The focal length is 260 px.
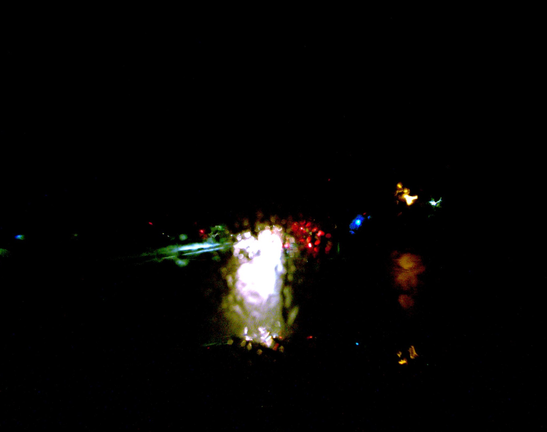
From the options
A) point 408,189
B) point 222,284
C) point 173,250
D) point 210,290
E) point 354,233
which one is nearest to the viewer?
point 210,290

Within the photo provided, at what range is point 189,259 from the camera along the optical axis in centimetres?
1610

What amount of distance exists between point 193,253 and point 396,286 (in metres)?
17.6

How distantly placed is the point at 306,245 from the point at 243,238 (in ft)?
32.9

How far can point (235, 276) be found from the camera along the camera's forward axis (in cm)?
942

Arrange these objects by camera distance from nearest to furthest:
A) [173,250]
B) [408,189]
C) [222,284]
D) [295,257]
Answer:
[222,284] < [295,257] < [173,250] < [408,189]

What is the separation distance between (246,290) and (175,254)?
42.3 ft

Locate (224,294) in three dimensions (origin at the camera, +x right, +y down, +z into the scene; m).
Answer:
(-1.24, 1.96, 6.65)

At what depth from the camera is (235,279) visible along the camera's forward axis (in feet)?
28.8

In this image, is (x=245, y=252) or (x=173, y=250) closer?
(x=173, y=250)

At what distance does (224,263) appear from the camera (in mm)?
13986

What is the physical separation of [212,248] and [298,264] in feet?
54.2

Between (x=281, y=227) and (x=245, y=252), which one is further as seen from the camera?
(x=245, y=252)

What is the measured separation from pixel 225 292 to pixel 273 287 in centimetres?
133

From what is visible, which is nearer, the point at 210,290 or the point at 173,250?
the point at 210,290

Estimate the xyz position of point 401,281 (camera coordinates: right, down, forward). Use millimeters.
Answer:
(3862, 1950, 7647)

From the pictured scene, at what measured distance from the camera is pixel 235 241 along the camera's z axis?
21486 mm

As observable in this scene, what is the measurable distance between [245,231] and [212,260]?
6179 mm

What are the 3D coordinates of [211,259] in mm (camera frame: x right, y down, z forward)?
(-3800, 2630, 16224)

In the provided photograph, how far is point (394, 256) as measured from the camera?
1650cm

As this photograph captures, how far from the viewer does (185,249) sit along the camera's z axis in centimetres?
2094

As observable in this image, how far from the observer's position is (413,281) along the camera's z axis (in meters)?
7.69

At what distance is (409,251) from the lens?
20265 millimetres
